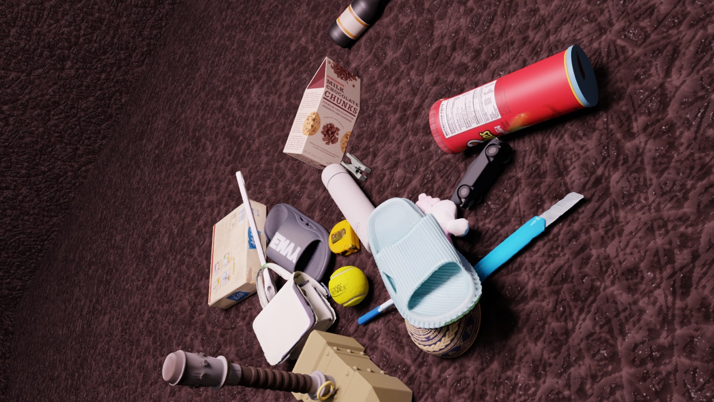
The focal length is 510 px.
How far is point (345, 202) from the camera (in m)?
0.890
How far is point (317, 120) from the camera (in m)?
1.005
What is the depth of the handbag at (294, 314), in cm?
93.2
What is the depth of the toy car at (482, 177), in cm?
73.6
